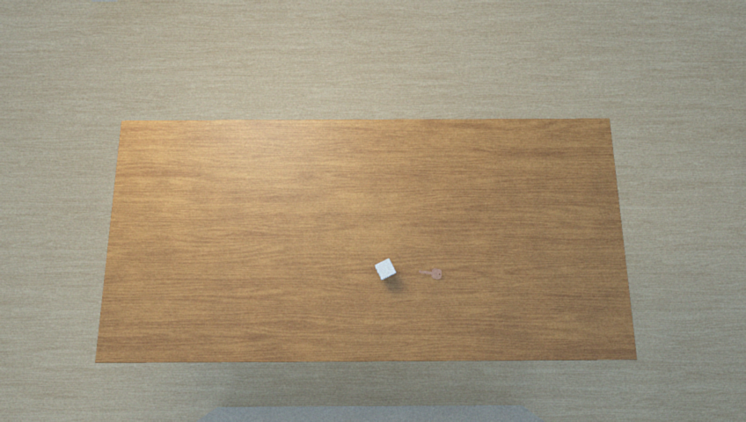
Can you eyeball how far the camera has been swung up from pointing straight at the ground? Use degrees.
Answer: 11°
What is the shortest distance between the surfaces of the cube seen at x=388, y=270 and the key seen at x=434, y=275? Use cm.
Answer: 5.6 cm
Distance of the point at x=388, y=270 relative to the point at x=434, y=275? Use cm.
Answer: 11.7 cm
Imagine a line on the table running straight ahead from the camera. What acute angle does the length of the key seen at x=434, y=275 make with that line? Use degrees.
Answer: 81°
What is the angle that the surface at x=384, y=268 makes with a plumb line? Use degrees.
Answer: 90°
